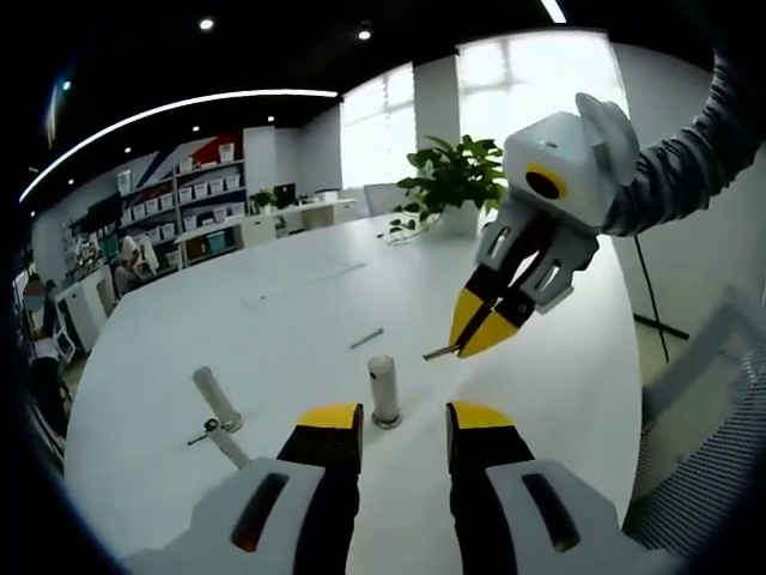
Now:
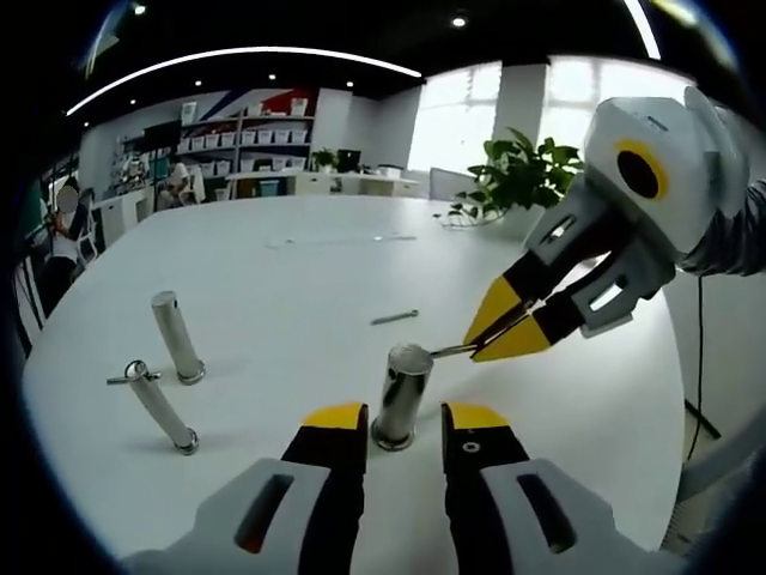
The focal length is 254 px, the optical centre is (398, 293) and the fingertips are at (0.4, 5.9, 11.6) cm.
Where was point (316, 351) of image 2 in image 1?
[317, 380]
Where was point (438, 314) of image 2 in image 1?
[403, 325]
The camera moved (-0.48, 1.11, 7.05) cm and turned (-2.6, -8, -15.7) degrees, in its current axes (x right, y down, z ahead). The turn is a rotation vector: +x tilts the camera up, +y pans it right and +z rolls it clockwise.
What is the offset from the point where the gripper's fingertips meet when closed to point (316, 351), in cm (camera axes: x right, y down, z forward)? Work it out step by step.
In image 1: (317, 380)
Lens distortion: too large to triangulate
Depth by eye ≈ 18.8 cm
Right of the camera ≈ -6.4 cm
Down from the camera ≈ 4.5 cm
From the fingertips = (right, down, depth) − fingertips = (-6.4, 4.5, 18.8) − (0.4, 5.9, 11.6) = (-6.8, -1.4, 7.2) cm
Between the fingers? no
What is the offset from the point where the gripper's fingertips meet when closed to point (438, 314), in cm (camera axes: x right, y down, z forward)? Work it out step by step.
In image 1: (403, 325)
Lens distortion: too large to triangulate
Depth by eye ≈ 26.5 cm
Right of the camera = (x − centre x) × depth / focal length = (438 − 398) × 26.5 / 254 = 4.2 cm
Down from the camera = (y − centre y) × depth / focal length = (314 − 293) × 26.5 / 254 = 2.2 cm
From the fingertips = (right, down, depth) − fingertips = (4.2, 2.2, 26.5) − (0.4, 5.9, 11.6) = (3.8, -3.7, 14.9) cm
Between the fingers? no
